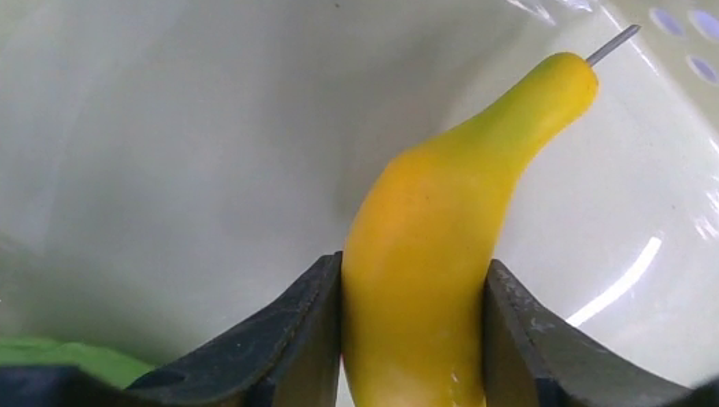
- Please report the distance between the lens and the yellow banana @ (x=441, y=259).
a: 4.6 inches
b: 18.1 inches
c: 7.3 inches
d: 11.5 inches
- a
- Is the spot at pixel (x=29, y=352) nearer the camera than the spot at pixel (x=532, y=139), or is it the reverse?
a: the spot at pixel (x=532, y=139)
b: the spot at pixel (x=29, y=352)
- a
- Can you tell if the spot at pixel (x=132, y=89) is closer to the camera than the spot at pixel (x=677, y=4)?
a: No
b: Yes
- a
- Would the spot at pixel (x=348, y=78) be more than 3.2 inches from the camera in this shot?
a: No
b: Yes
- b
- Estimate depth: the spot at pixel (x=162, y=203).
a: 6.3 inches
b: 3.4 inches
c: 1.9 inches
- a
